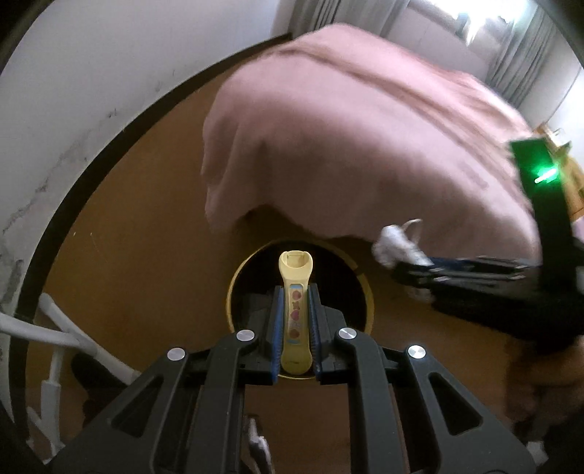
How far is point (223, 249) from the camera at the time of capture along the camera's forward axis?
0.61m

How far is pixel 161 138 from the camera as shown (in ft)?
2.47

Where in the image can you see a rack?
(45,332)

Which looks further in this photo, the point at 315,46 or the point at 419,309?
the point at 419,309

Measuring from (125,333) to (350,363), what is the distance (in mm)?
624

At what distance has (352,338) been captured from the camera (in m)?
0.07

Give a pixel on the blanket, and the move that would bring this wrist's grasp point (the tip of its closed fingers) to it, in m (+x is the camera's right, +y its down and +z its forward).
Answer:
[347, 128], offset (0.074, -0.183, 0.143)

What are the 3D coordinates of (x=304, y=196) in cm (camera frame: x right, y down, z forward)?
(1.9, -6.5, 35.8)

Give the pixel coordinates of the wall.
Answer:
[73, 91]

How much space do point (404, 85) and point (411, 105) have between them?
0.12 meters

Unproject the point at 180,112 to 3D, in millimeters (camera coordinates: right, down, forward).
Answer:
(-540, -596, 853)

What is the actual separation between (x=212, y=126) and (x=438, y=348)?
0.91 meters

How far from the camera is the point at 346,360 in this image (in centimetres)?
6.9

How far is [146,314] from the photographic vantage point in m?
0.47

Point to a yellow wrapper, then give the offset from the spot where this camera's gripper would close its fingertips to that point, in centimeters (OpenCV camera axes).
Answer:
[296, 314], offset (0.2, 0.5, -1.8)

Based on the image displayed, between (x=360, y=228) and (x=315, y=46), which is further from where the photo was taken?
(x=315, y=46)

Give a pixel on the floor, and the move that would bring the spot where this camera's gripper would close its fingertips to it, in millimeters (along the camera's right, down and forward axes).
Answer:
(146, 219), offset (-455, -91, 460)

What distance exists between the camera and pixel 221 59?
103.0 cm

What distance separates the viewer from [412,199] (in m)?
0.32

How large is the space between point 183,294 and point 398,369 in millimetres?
574

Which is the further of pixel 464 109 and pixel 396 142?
pixel 464 109

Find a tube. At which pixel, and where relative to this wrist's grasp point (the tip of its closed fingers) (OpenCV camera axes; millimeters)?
(296, 292), offset (2, -4, -7)

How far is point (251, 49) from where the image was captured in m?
1.30
